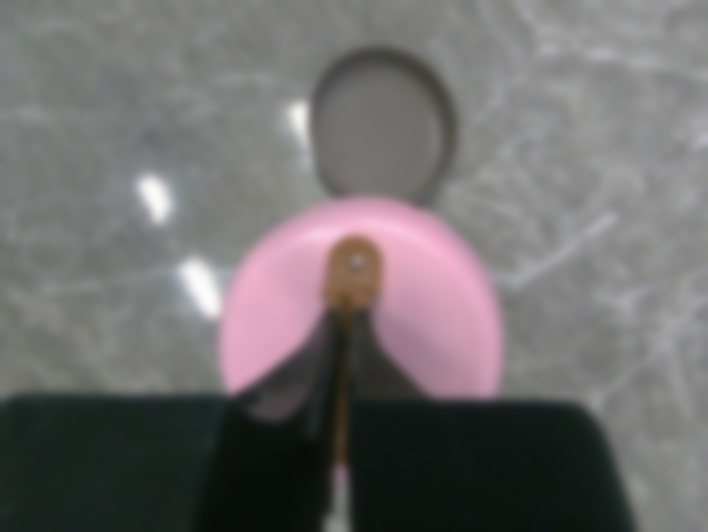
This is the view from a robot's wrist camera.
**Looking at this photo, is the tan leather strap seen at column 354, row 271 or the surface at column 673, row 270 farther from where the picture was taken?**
the surface at column 673, row 270

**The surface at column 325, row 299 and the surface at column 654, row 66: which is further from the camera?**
the surface at column 654, row 66

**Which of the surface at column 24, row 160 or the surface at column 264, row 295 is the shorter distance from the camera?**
the surface at column 264, row 295

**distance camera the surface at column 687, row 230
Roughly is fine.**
0.34 meters

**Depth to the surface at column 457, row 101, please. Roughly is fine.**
0.34 meters

